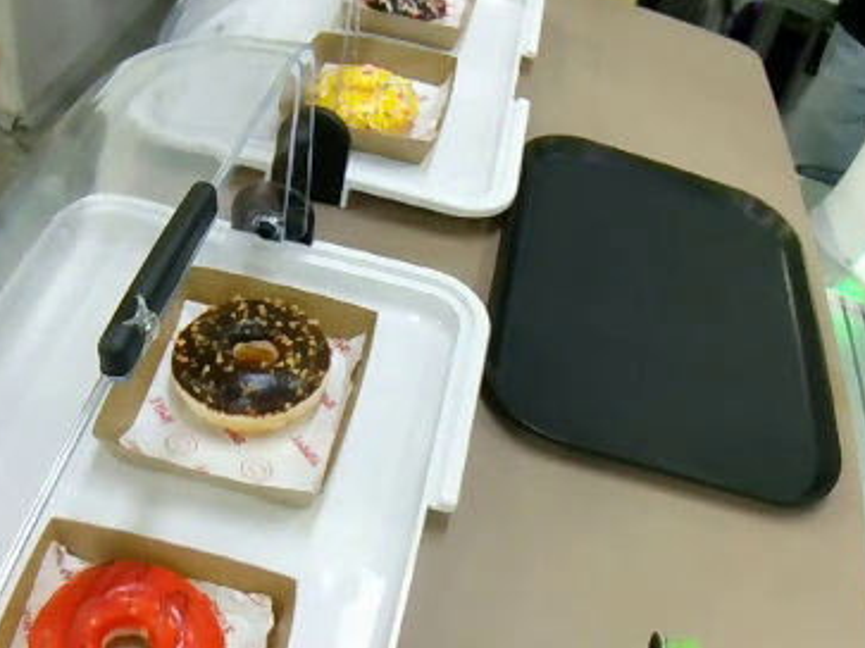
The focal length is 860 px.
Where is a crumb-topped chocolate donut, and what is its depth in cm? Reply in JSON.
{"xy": [251, 358], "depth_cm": 50.4}
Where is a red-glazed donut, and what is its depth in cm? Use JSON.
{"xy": [113, 601], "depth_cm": 38.7}
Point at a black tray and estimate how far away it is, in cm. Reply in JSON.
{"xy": [654, 298], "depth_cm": 62.5}
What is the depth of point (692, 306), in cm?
62.6
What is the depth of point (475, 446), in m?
0.521
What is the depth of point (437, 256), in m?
0.624
